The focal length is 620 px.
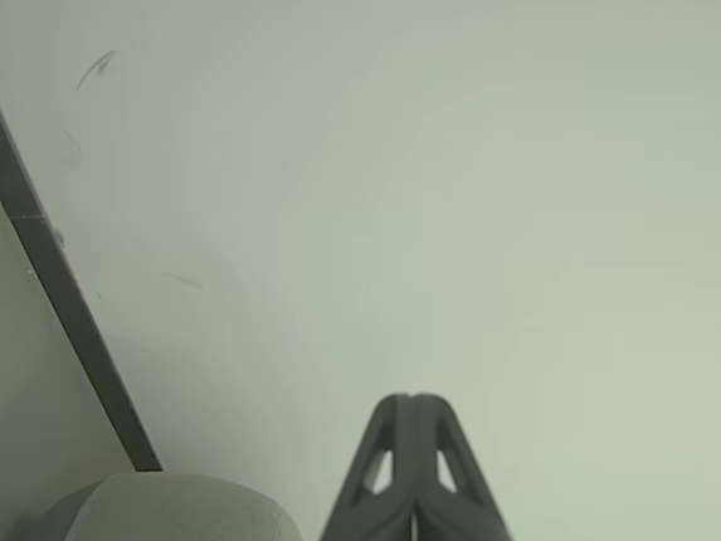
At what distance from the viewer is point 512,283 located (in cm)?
63.6

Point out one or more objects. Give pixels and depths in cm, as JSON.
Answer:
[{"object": "pale wall", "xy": [687, 142], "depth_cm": 56.2}]

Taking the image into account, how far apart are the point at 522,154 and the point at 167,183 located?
35.1 cm

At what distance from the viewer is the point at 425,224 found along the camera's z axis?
0.629 meters

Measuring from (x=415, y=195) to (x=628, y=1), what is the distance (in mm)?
255

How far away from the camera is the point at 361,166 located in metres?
0.621

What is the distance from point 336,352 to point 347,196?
0.173 m

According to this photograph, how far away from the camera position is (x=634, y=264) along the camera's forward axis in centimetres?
60.8

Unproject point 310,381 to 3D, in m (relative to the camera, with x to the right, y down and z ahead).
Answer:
(-0.057, 0.127, 0.701)

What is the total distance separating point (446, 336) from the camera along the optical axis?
665mm

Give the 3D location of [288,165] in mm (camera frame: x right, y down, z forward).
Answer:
(-71, -103, 633)

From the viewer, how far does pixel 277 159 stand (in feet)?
2.073

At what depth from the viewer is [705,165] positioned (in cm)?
56.4

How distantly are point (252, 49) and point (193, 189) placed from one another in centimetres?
15.5

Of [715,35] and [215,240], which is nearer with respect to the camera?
[715,35]

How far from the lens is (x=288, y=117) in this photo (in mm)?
611
